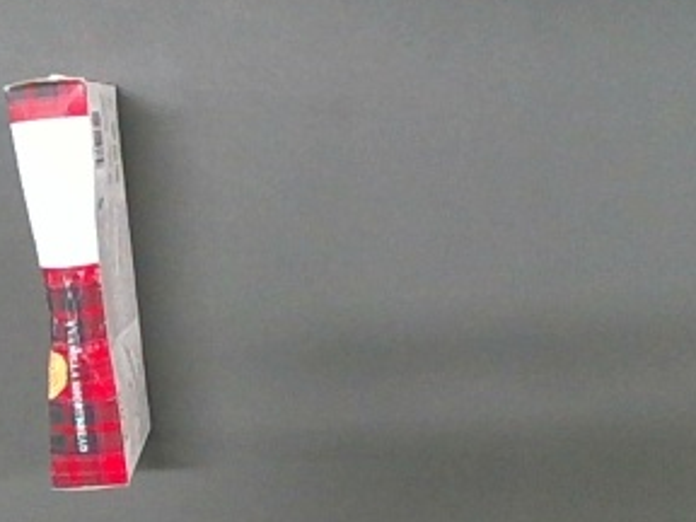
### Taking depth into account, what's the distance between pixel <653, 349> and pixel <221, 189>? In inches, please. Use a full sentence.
From pixel <653, 349> to pixel <221, 189> it is 10.7 in.

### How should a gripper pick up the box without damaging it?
Grip its sides gently to avoid crushing it.

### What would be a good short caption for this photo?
Shortbread box on a grey surface

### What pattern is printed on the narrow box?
It has a red and black plaid pattern.

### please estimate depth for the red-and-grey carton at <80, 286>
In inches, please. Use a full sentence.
The red-and-grey carton at <80, 286> lies at roughly 18.1 in from the camera.

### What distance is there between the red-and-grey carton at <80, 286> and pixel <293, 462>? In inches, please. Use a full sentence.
The distance separating the red-and-grey carton at <80, 286> and pixel <293, 462> is roughly 7.2 in.

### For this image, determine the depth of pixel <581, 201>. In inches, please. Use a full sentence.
From the look of it, pixel <581, 201> is 21.8 in from the camera.

